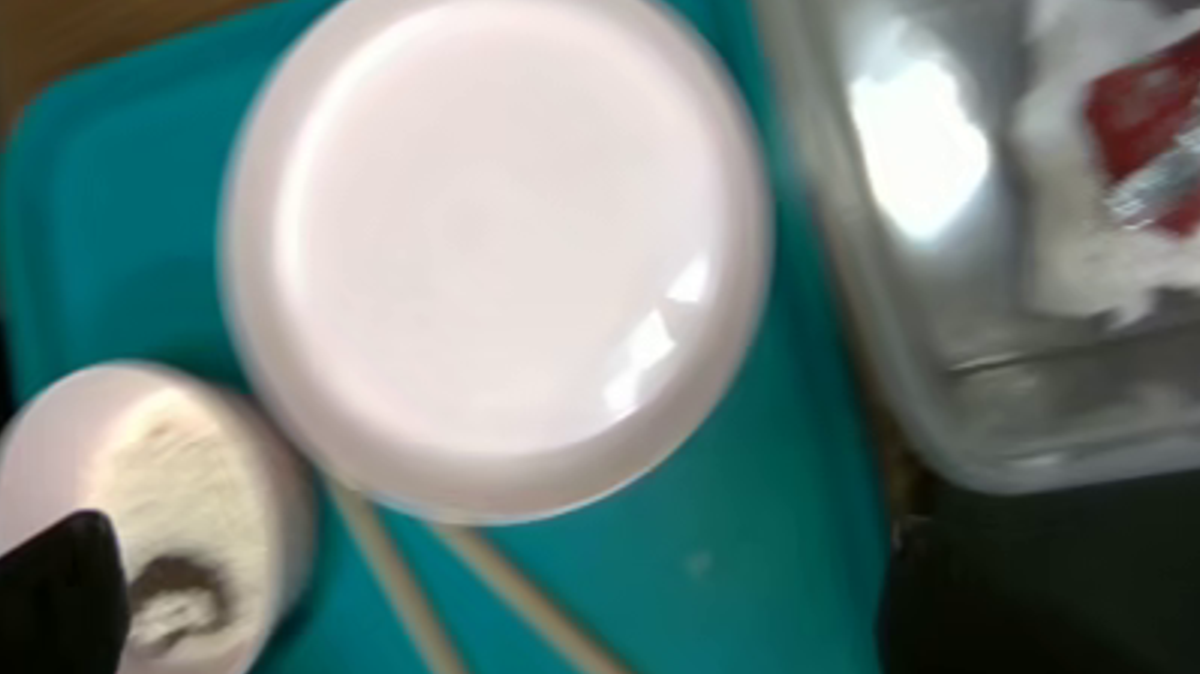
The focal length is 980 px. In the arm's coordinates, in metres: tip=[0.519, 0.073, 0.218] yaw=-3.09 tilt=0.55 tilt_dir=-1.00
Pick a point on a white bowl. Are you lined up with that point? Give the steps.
White bowl: at (494, 227)
Spot straight below the gripper: (704, 352)
Error right in the picture: about -0.071 m
Error up in the picture: about 0.039 m
Picture right, in the arm's axes = (cos(yaw), sin(yaw)) = (cos(-3.09), sin(-3.09)) = (-0.999, -0.052)
Picture up, in the arm's axes = (-sin(yaw), cos(yaw)) = (0.052, -0.999)
Move = error right * picture right + error up * picture up = -0.071 * (-0.999, -0.052) + 0.039 * (0.052, -0.999) = (0.073, -0.035) m
New position = tip + move = (0.519, 0.073) + (0.073, -0.035) = (0.592, 0.038) m
Distance to move = sqrt(0.073^2 + (-0.035)^2) = 0.081 m
Lined up (within 0.02 m)? 0.081 >= 0.02, so no
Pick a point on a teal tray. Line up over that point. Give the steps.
Teal tray: at (717, 570)
Spot straight below the gripper: (704, 352)
Error right in the picture: about 0.003 m
Error up in the picture: about -0.069 m
Picture right, in the arm's axes = (cos(yaw), sin(yaw)) = (cos(-3.09), sin(-3.09)) = (-0.999, -0.052)
Picture up, in the arm's axes = (-sin(yaw), cos(yaw)) = (0.052, -0.999)
Move = error right * picture right + error up * picture up = 0.003 * (-0.999, -0.052) + (-0.069) * (0.052, -0.999) = (-0.007, 0.069) m
New position = tip + move = (0.519, 0.073) + (-0.007, 0.069) = (0.512, 0.142) m
Distance to move = sqrt((-0.007)^2 + 0.069^2) = 0.069 m
Lined up to begin with (within 0.02 m)? 0.069 >= 0.02, so no
